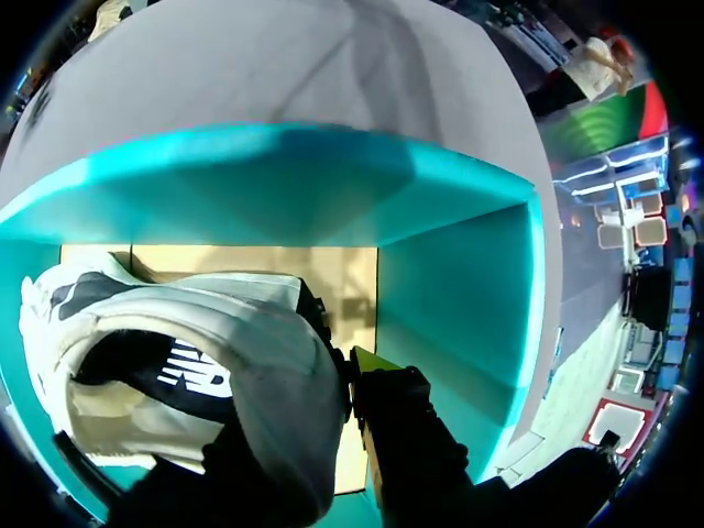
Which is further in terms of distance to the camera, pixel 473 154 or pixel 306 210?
pixel 473 154

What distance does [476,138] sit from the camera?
0.739 feet

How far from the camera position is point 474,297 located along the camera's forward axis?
0.267 ft

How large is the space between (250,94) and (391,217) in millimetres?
200

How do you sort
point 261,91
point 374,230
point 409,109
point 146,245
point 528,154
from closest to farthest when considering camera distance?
point 374,230
point 146,245
point 261,91
point 409,109
point 528,154

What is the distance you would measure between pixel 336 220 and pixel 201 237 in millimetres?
88

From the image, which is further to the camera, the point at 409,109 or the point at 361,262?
the point at 409,109

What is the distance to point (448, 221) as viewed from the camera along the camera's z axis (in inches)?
3.61

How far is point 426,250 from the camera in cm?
11.8

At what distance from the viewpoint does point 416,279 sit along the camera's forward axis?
0.128 m

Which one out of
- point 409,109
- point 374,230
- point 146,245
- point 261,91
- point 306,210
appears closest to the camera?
point 306,210

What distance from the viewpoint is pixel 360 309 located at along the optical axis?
182 mm

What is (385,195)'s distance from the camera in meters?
0.063

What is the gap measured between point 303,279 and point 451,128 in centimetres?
23.4

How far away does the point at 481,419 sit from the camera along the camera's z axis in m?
0.065

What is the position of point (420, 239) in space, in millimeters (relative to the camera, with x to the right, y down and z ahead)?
(43, -13, 124)

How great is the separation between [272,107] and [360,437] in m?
0.324

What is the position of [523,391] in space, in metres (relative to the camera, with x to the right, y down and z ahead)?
(0.062, 0.044, 0.053)

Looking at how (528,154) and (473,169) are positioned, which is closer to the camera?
(473,169)

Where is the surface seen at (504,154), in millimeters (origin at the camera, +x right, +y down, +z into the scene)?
(220, -149, 237)

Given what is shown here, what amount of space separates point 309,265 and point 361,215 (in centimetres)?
9.7

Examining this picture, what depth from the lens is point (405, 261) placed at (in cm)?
14.1

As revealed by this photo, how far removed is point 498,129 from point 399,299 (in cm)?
30.2
